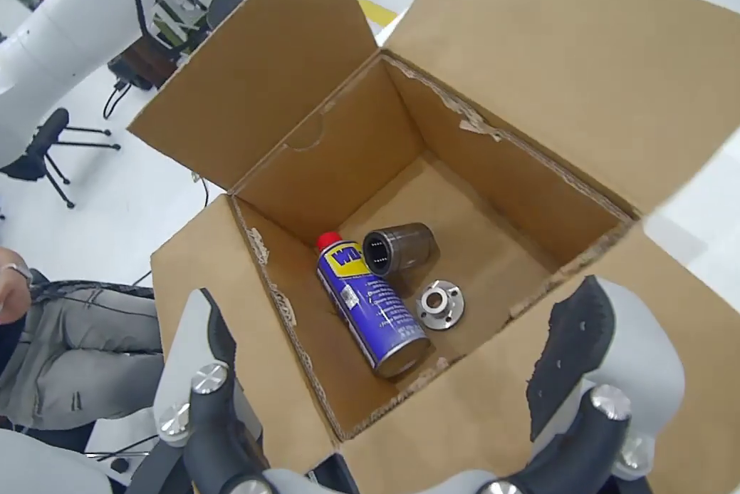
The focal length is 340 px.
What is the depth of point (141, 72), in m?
2.18
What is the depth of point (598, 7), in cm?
21.9
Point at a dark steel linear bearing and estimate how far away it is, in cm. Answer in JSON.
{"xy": [401, 247], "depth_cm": 36.0}
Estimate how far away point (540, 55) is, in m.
0.24
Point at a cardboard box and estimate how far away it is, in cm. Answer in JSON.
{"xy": [590, 88], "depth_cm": 21.6}
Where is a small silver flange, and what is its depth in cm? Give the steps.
Pixel: (440, 304)
Endpoints: (424, 289), (456, 322)
Size in pixels = √((456 - 424)² + (322 - 289)²) = 46 px
Real size ≈ 5.0 cm
Depth = focal length × real size / size in pixels = 340 × 5.0 / 46 = 37.0 cm
